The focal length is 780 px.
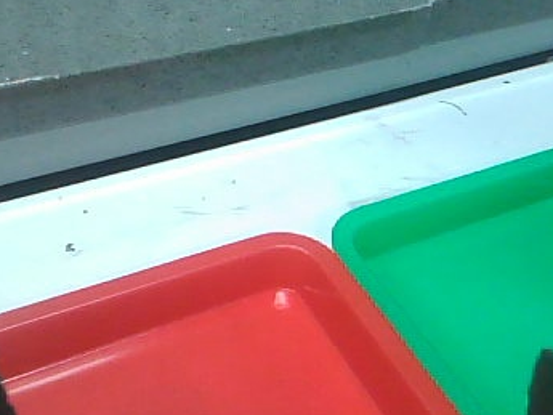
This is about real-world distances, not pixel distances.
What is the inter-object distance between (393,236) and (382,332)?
10.4cm

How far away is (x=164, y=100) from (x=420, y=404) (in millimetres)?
275

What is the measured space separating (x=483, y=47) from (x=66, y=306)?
44.3cm

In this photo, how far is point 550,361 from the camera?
0.313 feet

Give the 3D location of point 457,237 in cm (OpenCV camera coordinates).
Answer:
(12.8, 2.2, 55.4)

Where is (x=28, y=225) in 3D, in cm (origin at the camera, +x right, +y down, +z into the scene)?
(-16.8, 1.2, 53.2)

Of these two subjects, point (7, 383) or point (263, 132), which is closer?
point (7, 383)

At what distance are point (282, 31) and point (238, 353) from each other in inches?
9.42

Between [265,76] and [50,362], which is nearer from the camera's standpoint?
[50,362]

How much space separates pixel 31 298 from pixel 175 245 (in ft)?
0.325

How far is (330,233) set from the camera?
0.551 m

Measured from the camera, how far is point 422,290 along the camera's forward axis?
51.3cm

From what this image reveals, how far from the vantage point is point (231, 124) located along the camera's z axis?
0.617 m

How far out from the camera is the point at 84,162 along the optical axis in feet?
1.883

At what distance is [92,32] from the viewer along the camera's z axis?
1.781 ft

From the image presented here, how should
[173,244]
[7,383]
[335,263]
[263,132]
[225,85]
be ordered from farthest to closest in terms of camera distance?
1. [263,132]
2. [225,85]
3. [173,244]
4. [335,263]
5. [7,383]

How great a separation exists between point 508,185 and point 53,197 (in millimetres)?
325

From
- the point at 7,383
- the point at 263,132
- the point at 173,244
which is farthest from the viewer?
the point at 263,132

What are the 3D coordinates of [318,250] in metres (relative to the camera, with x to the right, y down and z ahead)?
(0.026, 0.027, 0.492)

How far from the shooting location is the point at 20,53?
1.688ft

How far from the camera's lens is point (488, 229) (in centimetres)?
56.2

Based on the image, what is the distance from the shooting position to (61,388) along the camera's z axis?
43.5 cm

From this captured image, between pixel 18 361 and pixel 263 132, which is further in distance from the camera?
pixel 263 132
